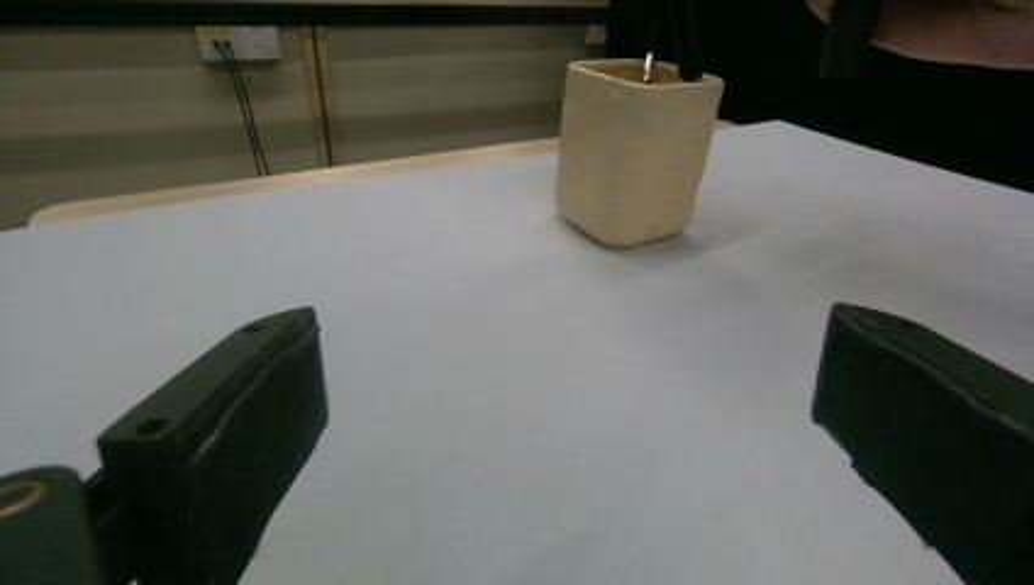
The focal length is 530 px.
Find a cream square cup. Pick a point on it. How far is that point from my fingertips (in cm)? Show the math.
Where the fingertips would meet: pixel (562, 328), depth ≈ 11.4 cm
Cream square cup: pixel (637, 127), depth ≈ 31.1 cm
Ahead = object depth - fingertip depth = 31.1 - 11.4 = 19.7 cm
Right of the fingertips ≈ 6.1 cm
Down from the fingertips ≈ -10.5 cm
Straight-line distance = sqrt(ahead^2 + right^2 + down^2) = sqrt(19.7^2 + 6.1^2 + (-10.5)^2) = 23.1 cm
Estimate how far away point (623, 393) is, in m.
0.245
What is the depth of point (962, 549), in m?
0.071
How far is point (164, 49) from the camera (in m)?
1.174
